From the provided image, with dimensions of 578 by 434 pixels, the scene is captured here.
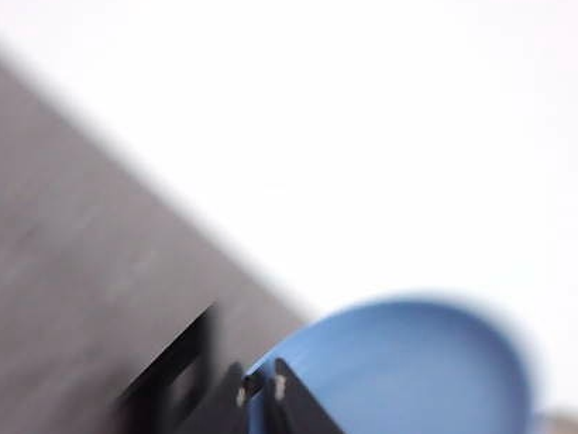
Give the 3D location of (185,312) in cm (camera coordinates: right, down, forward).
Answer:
(-8.3, 7.7, 51.1)

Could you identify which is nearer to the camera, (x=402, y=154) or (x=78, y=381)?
(x=78, y=381)

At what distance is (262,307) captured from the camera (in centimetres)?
68.5

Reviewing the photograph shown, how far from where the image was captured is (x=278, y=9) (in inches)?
26.87

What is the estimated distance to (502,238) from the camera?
0.73 metres

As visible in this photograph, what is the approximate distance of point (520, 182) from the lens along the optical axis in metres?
0.71

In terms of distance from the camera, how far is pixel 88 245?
472 mm

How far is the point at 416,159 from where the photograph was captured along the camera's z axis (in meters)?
0.72

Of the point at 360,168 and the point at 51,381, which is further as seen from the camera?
the point at 360,168

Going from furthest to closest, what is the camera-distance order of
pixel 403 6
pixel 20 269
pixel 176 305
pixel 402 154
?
1. pixel 402 154
2. pixel 403 6
3. pixel 176 305
4. pixel 20 269

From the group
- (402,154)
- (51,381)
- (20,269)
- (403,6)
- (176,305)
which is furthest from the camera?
(402,154)

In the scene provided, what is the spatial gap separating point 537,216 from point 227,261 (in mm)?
345

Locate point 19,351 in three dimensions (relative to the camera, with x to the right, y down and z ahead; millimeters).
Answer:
(-144, 72, 336)

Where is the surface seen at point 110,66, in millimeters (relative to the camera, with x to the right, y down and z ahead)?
(-195, -164, 695)

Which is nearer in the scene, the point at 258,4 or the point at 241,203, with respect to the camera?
the point at 258,4

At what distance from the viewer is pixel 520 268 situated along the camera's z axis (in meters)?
0.74

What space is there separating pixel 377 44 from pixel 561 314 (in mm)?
370

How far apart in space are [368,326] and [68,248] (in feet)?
0.71

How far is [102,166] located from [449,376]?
1.273 ft

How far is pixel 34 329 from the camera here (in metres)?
0.36

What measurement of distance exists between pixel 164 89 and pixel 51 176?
22.8cm

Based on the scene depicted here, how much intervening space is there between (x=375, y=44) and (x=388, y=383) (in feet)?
1.35

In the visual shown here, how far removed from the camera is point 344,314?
43.5 cm
